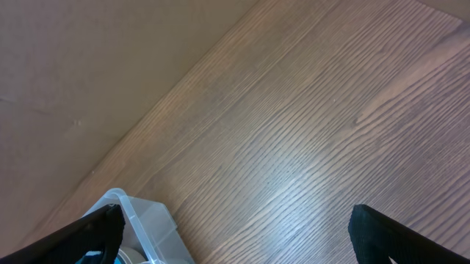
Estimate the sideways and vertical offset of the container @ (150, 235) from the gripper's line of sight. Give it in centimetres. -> 13.6 left, then 24.6 down
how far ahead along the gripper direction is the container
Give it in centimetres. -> 20.9
